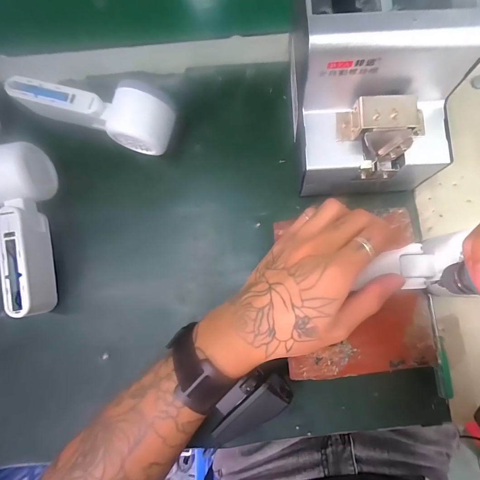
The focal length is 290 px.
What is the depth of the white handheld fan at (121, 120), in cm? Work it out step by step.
Endpoints: (5, 79), (169, 142)
True size: about 18.1 cm
Size in pixels = sqrt((169 - 5)^2 + (142 - 79)^2) = 176 px
Distance = focal length * true size / size in pixels = 290 * 18.1 / 176 = 29.8 cm
